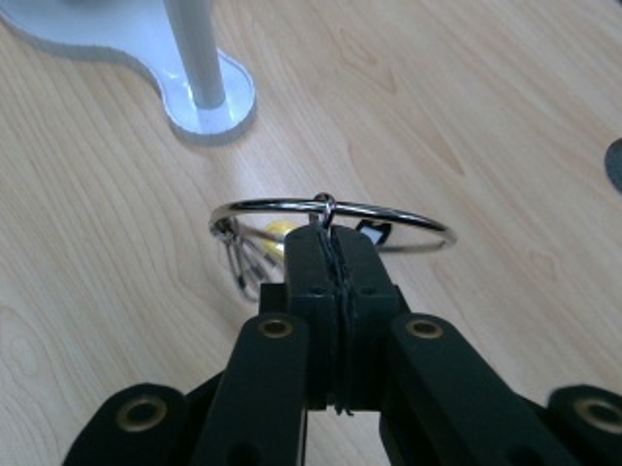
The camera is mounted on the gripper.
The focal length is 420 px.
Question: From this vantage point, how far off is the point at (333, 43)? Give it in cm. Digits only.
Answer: 29.5

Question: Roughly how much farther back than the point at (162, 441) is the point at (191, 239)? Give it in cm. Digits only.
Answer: 19.7

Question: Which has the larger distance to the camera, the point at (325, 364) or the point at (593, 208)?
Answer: point at (593, 208)

